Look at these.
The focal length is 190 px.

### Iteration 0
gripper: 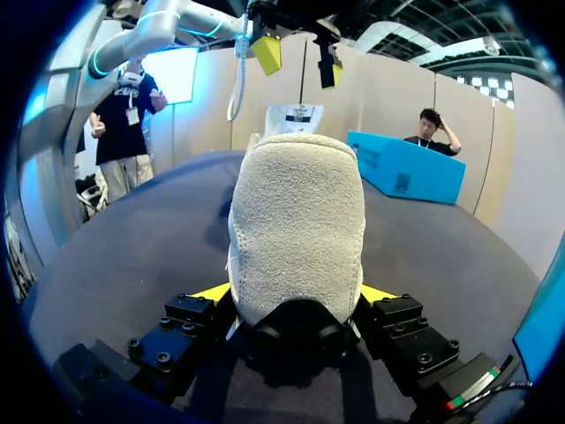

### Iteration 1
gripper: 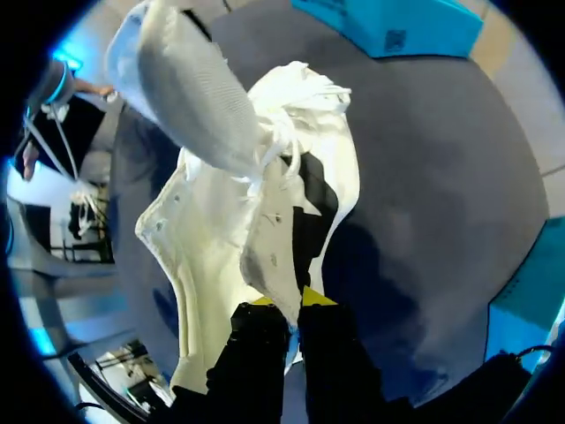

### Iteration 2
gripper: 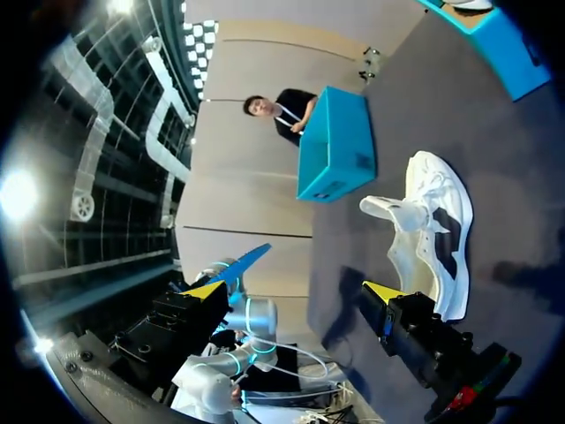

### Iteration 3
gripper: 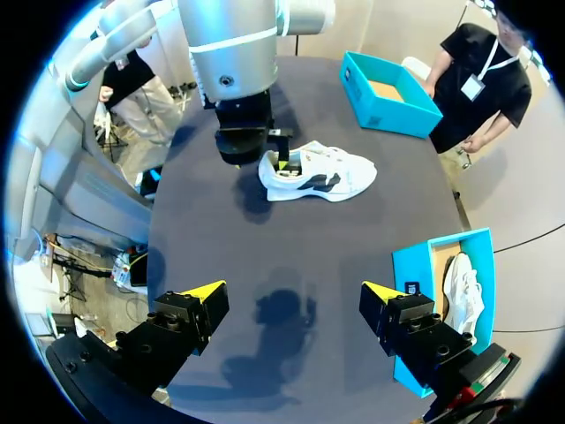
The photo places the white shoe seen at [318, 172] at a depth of 0.370 m.
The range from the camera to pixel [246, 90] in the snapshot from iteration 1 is 0.226 m.
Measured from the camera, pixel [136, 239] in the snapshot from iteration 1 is 0.251 m away.
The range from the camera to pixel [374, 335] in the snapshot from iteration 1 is 0.166 m.
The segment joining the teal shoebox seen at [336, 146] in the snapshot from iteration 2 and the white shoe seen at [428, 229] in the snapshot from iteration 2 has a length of 0.326 m.
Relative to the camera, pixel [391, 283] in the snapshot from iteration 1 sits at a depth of 0.169 m.
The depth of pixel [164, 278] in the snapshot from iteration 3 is 0.368 m.
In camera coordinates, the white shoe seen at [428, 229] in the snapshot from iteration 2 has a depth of 0.190 m.
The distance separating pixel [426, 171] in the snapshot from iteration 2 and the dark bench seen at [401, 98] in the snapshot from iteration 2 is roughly 0.250 m.
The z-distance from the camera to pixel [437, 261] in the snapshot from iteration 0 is 0.194 m.
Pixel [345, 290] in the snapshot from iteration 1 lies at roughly 0.179 m from the camera.
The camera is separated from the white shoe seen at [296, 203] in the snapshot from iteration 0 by 0.081 m.
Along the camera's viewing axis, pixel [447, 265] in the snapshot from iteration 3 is 0.404 m out.
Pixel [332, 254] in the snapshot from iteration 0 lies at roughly 0.081 m from the camera.
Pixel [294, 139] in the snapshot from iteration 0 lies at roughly 0.082 m from the camera.
